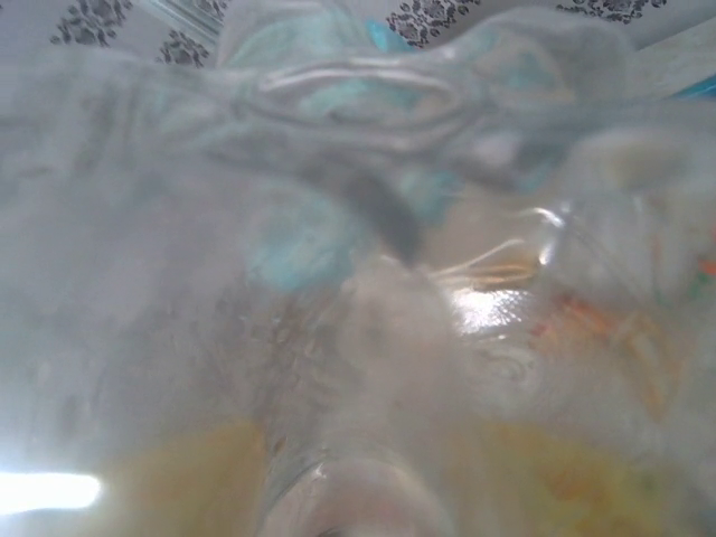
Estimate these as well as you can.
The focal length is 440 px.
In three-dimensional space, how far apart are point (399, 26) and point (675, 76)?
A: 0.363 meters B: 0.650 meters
A
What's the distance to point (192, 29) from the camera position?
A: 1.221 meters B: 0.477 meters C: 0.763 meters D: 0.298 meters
C
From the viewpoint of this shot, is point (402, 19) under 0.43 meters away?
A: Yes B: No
B
